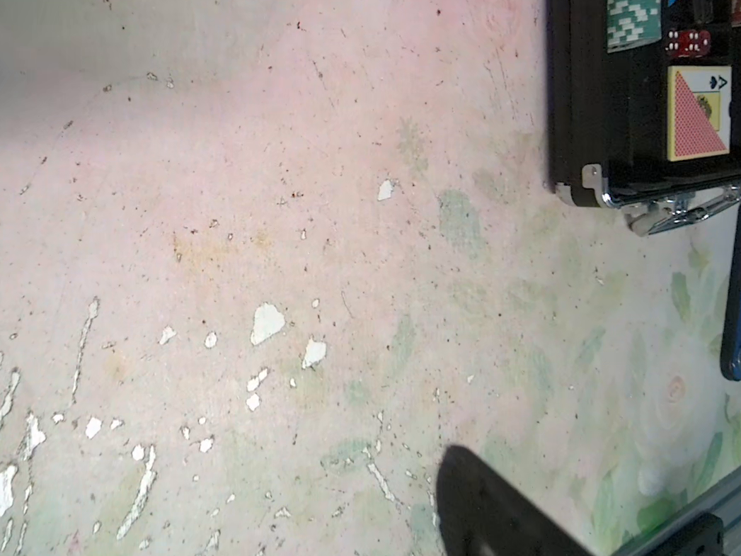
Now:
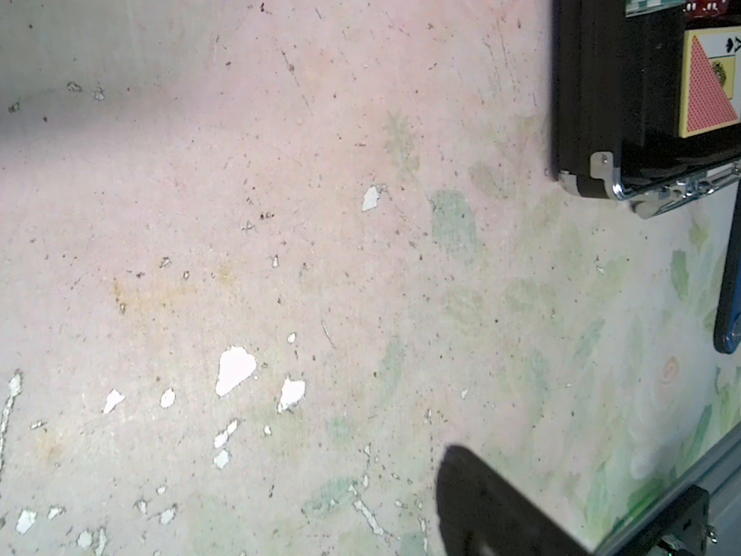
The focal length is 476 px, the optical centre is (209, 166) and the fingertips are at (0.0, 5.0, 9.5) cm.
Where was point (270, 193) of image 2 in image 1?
[300, 176]
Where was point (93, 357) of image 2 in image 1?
[154, 295]
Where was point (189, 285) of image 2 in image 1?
[232, 245]
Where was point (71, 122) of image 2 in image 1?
[148, 103]
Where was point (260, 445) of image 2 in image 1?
[286, 395]
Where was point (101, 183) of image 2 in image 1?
[168, 153]
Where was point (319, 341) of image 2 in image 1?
[339, 310]
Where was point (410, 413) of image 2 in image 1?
[419, 389]
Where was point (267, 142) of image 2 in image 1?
[299, 133]
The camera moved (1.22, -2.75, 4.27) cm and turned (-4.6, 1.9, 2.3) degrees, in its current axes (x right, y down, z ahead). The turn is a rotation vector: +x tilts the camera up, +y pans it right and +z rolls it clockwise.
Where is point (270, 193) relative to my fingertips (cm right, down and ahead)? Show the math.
Match in image 1: (300, 176)
Lens distortion: small
Without the rotation = (300, 176) rotated by (4.6, -1.9, -2.3) degrees = (283, 134)
Parallax in y = 134 − 193 = -59 px
Pixels from centre = 134 − 166 = -32 px
Depth = (focal length × move down − pixels from centre × move ahead) ÷ parallax = (476 × (-2.75) − (-32) × 4.27) ÷ (-59) = (-1309 − (-136.64)) ÷ (-59) = -1172.36 ÷ (-59) = 19.9 cm
Right of the camera = (x − centre x) × depth ÷ focal length = (270 − 209) × 19.9 ÷ 476 = 2.6 cm
Down from the camera = (y − centre y) × depth ÷ focal length = (193 − 166) × 19.9 ÷ 476 = 1.1 cm
From the fingertips = (right, down, depth) − fingertips = (2.6, 1.1, 19.9) − (0.0, 5.0, 9.5) = (2.6, -3.9, 10.4) cm
Is that point where the fingertips would close? no
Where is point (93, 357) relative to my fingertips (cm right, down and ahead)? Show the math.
Match in image 1: (154, 295)
Lens distortion: small
Without the rotation = (154, 295) rotated by (4.6, -1.9, -2.3) degrees = (143, 258)
Parallax in y = 258 − 357 = -99 px
Pixels from centre = 258 − 166 = 92 px
Depth = (focal length × move down − pixels from centre × move ahead) ÷ parallax = (476 × (-2.75) − 92 × 4.27) ÷ (-99) = (-1309 − 392.84) ÷ (-99) = -1701.84 ÷ (-99) = 17.2 cm
Right of the camera ≈ -4.2 cm
Down from the camera ≈ 6.4 cm
From the fingertips = (right, down, depth) − fingertips = (-4.2, 6.4, 17.2) − (0.0, 5.0, 9.5) = (-4.2, 1.4, 7.7) cm
Is that point where the fingertips would close? no
